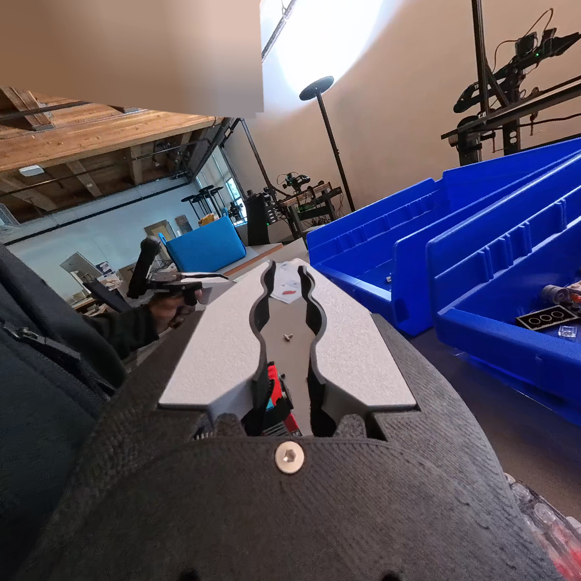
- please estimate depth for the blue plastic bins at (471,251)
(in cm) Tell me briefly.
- Depth: 18.5 centimetres.
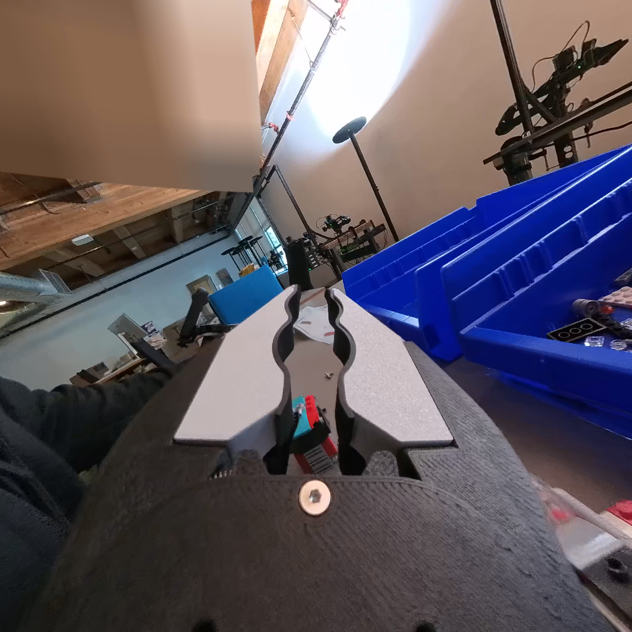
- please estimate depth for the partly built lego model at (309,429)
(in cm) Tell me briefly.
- Depth: 20.5 centimetres.
